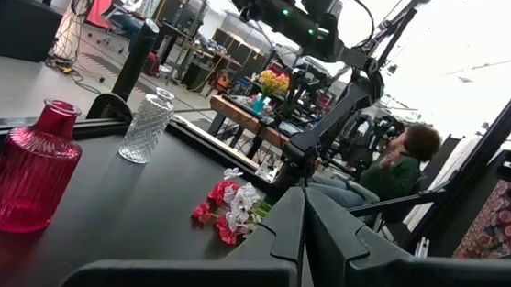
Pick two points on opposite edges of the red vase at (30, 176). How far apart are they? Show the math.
True size ≈ 13.3 cm
Opposite edges: (7, 230), (62, 102)
Size in pixels = sqrt((62 - 7)^2 + (230 - 102)^2) = 139 px
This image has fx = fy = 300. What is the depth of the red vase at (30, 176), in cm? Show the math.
Distance from the camera = focal length * true size / size in pixels = 300 * 13.3 / 139 = 28.7 cm
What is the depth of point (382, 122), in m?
2.348
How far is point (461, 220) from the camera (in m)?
0.711
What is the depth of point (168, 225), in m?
0.420
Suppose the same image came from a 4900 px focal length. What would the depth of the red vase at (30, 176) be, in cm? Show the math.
Distance from the camera = focal length * true size / size in pixels = 4900 * 13.3 / 139 = 468.8 cm
